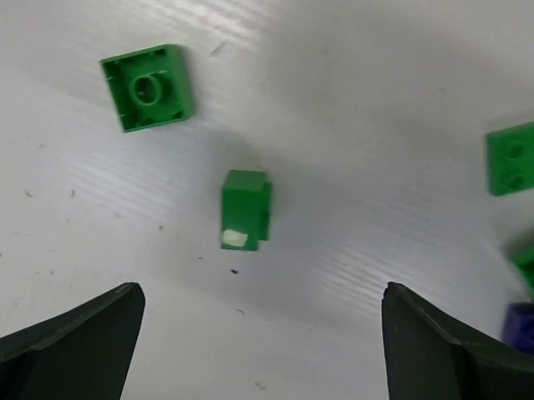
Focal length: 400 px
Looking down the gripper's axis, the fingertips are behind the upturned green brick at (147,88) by 90 mm.
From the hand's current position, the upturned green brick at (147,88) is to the left.
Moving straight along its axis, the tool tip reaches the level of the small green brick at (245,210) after 54 mm.
